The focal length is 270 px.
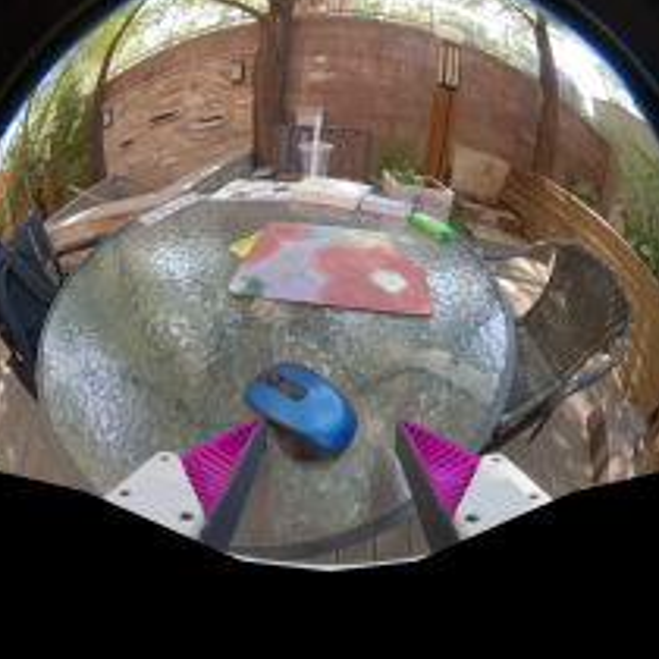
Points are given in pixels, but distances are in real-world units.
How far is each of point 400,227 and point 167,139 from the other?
12.271ft

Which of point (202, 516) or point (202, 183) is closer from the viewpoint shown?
point (202, 516)

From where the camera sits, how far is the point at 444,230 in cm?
45.8

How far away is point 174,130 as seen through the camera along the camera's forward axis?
7.672 ft

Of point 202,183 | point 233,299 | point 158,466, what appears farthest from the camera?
point 202,183

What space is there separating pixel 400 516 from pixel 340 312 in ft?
0.713

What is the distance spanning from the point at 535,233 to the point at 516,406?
2800mm

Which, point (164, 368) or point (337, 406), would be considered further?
point (164, 368)

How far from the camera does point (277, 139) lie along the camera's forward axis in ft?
3.471

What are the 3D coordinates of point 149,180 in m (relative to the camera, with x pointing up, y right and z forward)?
(2.087, -2.563, 2.799)

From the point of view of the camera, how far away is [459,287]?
0.360 metres

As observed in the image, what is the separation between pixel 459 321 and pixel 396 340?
0.309 feet

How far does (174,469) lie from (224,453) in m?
0.030

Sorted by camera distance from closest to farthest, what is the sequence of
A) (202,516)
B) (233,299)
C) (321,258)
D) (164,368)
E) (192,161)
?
(202,516)
(164,368)
(233,299)
(321,258)
(192,161)

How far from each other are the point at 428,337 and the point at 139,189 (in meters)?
4.387

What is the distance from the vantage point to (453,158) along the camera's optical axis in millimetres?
2610

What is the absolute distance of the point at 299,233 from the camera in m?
0.430

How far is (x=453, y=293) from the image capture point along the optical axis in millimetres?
348

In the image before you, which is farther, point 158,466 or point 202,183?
point 202,183

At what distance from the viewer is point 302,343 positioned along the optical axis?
272 millimetres

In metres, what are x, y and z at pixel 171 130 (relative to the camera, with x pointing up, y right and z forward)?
(2.545, -2.051, 2.330)

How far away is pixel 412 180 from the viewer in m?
1.664

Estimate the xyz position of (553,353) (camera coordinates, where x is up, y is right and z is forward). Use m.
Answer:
(-0.086, 0.756, 0.687)
